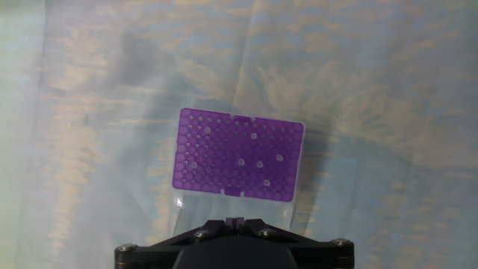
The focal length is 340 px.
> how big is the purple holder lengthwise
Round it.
Approximately 12 cm.
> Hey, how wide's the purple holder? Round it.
My estimate is 8 cm.
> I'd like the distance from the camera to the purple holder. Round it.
Close to 32 cm.
